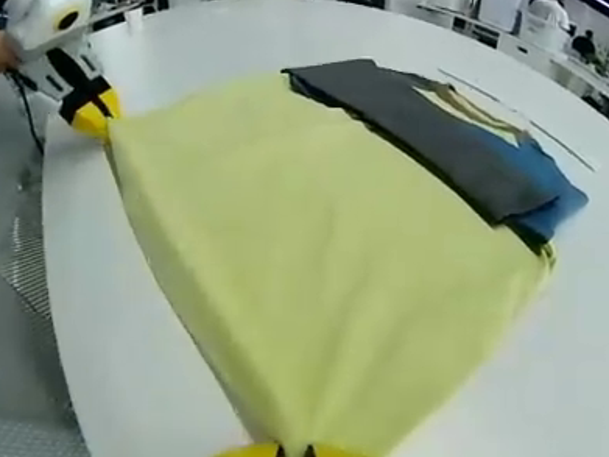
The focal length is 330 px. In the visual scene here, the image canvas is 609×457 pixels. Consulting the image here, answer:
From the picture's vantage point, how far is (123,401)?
117mm

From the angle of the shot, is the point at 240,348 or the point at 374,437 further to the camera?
the point at 240,348

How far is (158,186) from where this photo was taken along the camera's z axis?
0.717ft

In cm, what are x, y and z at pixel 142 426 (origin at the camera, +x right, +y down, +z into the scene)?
(-7.0, 8.3, 11.0)

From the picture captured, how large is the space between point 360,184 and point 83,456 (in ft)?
0.753

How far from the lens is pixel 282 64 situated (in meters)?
0.422

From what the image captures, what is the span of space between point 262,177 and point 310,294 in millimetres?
100

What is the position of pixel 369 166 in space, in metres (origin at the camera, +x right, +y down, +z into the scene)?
(0.049, -0.048, 0.241)

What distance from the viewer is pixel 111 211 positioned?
205 mm

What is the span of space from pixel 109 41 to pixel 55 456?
1.072m

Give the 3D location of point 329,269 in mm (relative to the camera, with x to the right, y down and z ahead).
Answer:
(13, 21, 172)

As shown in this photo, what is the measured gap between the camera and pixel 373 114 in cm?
29.8

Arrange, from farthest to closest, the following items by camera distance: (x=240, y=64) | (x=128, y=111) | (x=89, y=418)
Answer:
(x=240, y=64) > (x=128, y=111) > (x=89, y=418)

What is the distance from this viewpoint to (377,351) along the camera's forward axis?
0.456 feet

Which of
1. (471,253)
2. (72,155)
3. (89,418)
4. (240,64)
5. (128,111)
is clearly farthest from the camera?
(240,64)

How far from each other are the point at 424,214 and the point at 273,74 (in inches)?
10.86

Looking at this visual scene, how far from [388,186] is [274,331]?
133mm

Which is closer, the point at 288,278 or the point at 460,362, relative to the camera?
the point at 460,362

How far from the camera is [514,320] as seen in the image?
0.155m

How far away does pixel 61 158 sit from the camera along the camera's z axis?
10.42 inches

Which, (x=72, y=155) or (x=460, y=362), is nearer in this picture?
(x=460, y=362)

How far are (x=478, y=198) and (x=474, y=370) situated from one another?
0.136 meters

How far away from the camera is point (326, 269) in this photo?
0.172 metres
